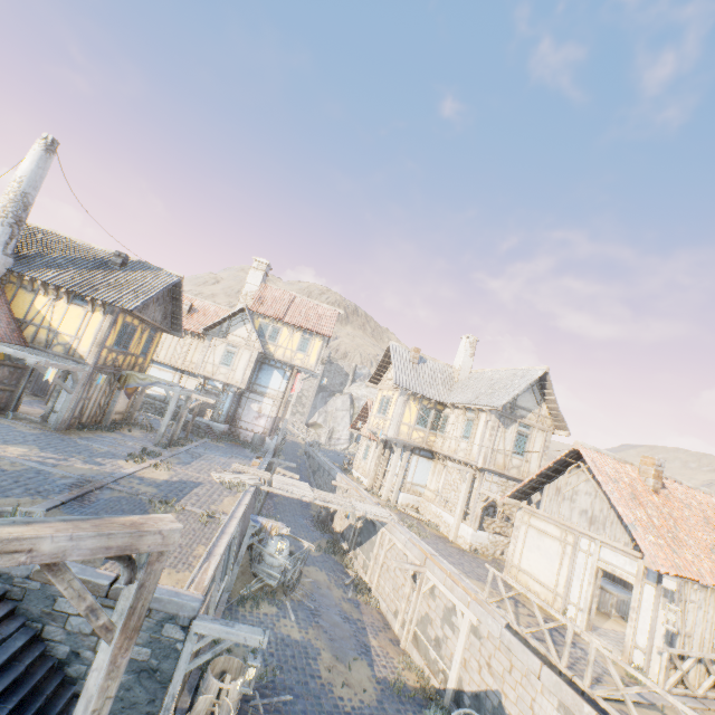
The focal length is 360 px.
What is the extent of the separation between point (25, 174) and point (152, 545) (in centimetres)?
2046

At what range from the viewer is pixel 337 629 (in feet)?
44.1

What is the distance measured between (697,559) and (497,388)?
1032 cm

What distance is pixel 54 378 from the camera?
1403 cm

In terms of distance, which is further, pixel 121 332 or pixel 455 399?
pixel 455 399

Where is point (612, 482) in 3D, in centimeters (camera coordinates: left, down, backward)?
(-863, 421, -1209)

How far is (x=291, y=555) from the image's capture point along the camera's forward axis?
1595 cm

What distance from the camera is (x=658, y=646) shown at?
370 inches

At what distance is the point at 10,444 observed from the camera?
1210 cm

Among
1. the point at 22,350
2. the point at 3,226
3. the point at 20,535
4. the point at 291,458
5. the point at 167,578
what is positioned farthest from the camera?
the point at 291,458

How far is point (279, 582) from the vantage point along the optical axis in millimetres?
14156

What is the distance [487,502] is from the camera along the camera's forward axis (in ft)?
57.5

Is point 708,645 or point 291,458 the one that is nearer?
point 708,645

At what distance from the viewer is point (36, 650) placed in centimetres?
635

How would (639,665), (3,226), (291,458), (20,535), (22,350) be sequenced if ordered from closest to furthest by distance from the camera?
(20,535)
(639,665)
(22,350)
(3,226)
(291,458)

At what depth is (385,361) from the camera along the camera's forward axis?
81.8ft

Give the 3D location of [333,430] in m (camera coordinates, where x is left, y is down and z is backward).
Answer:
(4.24, 12.91, -63.06)

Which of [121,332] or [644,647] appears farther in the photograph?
[121,332]

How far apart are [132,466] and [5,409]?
6649 mm

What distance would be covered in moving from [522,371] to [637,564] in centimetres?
1076

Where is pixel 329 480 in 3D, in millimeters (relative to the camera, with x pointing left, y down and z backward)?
(2276, 9863, -28562)

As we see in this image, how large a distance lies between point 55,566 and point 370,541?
18.9 meters

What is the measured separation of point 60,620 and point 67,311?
14.0m
